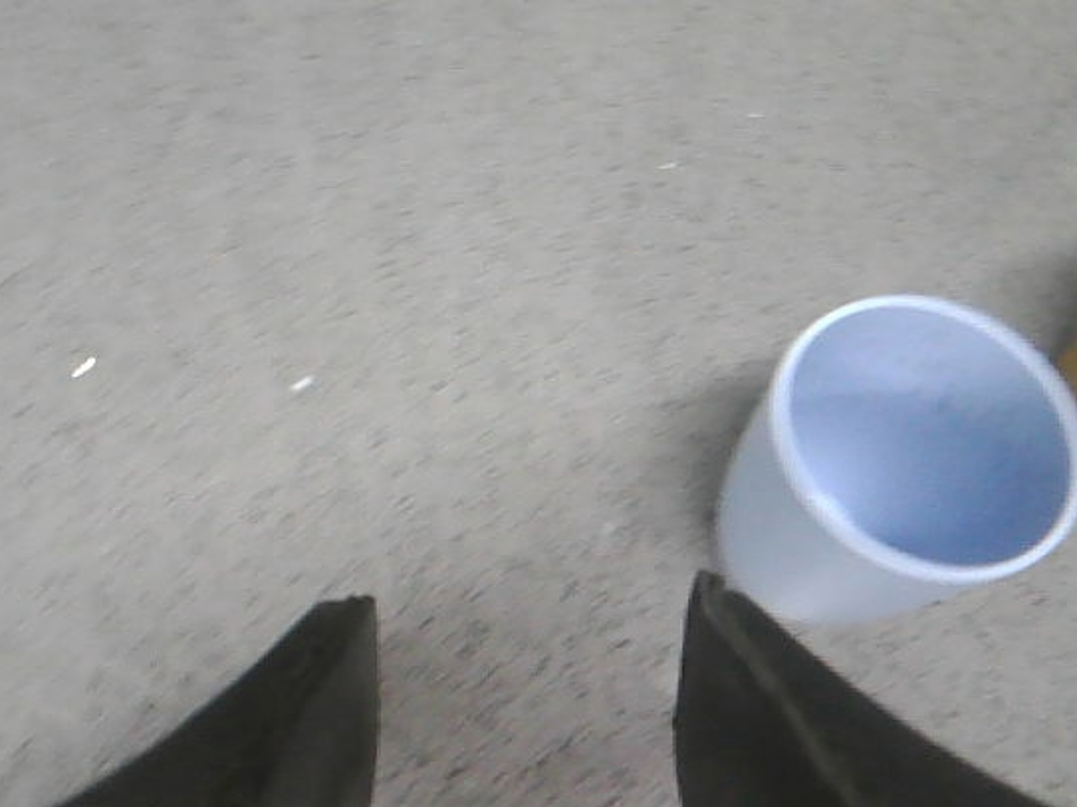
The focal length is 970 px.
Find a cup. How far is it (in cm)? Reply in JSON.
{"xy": [913, 461], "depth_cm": 30.4}
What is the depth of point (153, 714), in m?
0.299
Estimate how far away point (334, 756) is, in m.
0.098
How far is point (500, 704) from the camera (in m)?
0.309
